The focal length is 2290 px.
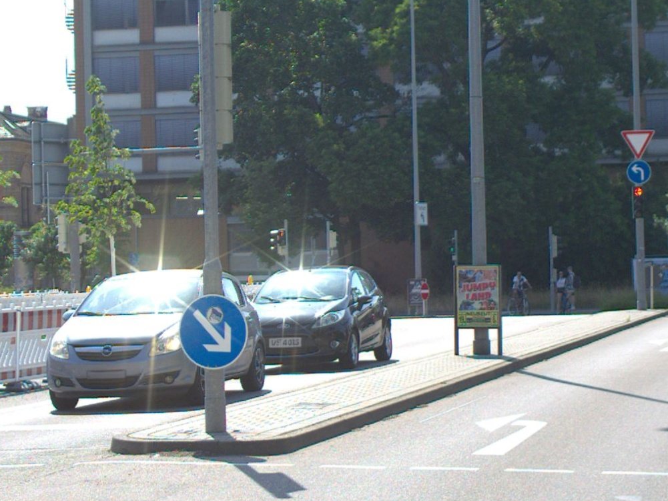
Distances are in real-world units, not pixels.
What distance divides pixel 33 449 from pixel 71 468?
243cm

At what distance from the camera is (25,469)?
17.0m

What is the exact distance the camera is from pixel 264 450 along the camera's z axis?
58.4 feet

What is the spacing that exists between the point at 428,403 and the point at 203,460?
5.88 m

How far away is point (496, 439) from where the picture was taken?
1934 centimetres

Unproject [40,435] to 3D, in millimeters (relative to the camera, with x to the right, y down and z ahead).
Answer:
(-2671, 1669, 20673)

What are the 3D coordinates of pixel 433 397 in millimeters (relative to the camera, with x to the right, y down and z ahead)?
(1000, 1471, 23118)

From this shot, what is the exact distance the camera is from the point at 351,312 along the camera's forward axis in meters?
31.4

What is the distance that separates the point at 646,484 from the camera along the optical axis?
15.6 metres

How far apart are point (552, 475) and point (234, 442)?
2.90 meters

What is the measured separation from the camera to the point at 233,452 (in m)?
17.7

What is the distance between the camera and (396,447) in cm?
1860

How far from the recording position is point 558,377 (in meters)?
28.6

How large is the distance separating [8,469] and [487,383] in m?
10.3

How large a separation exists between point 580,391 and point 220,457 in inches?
355

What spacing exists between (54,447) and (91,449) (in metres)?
0.42

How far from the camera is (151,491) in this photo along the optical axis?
15154 millimetres

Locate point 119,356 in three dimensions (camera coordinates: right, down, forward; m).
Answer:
(-2.24, 1.10, 23.77)
